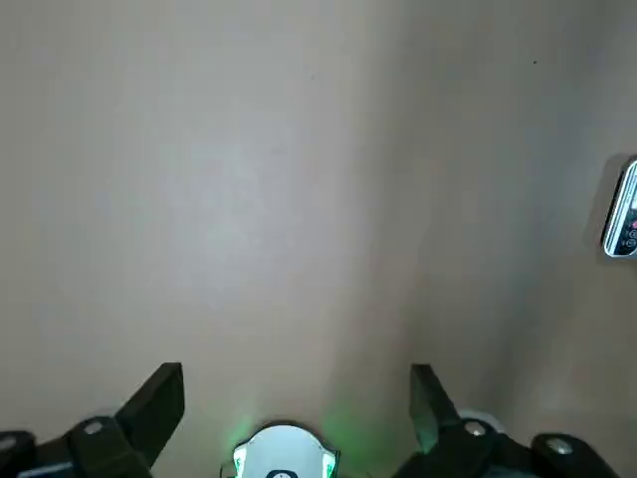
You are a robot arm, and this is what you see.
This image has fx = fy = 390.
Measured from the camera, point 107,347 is 25.5 inches away.
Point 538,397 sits 27.1 inches from the camera.
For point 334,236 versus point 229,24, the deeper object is point 334,236.
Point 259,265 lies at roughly 23.8 inches from the camera.
